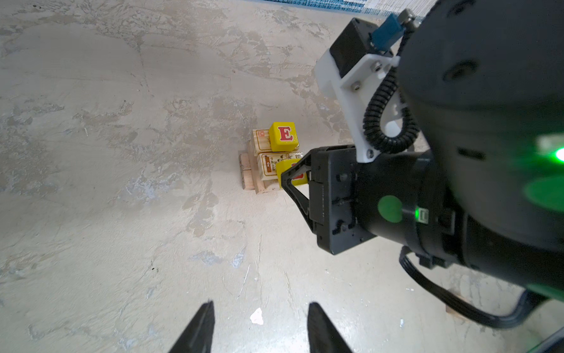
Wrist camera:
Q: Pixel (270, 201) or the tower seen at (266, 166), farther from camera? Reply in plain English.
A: Pixel (270, 201) is the farther one.
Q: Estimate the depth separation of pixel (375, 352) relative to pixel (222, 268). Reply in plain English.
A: Depth difference is 4.3cm.
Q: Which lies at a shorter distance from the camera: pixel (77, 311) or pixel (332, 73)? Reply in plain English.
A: It's pixel (332, 73).
